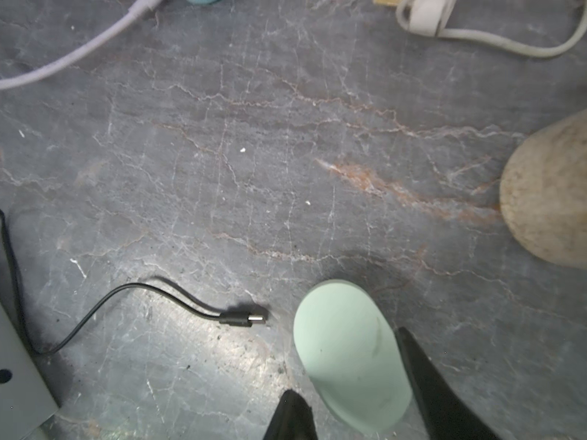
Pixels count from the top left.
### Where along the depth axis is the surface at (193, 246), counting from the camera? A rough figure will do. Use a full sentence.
In this image, the depth of the surface at (193, 246) is roughly 0.13 m.

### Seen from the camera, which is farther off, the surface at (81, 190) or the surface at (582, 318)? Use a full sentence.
Looking at the surface at (81, 190) and the surface at (582, 318), the one further back is the surface at (582, 318).

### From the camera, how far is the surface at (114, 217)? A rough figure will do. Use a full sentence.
Seen from the camera, the surface at (114, 217) lies at a depth of 0.13 m.

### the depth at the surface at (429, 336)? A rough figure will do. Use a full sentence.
The depth at the surface at (429, 336) is 0.15 m.

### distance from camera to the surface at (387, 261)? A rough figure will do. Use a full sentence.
The surface at (387, 261) appears at a camera distance of 0.14 m.

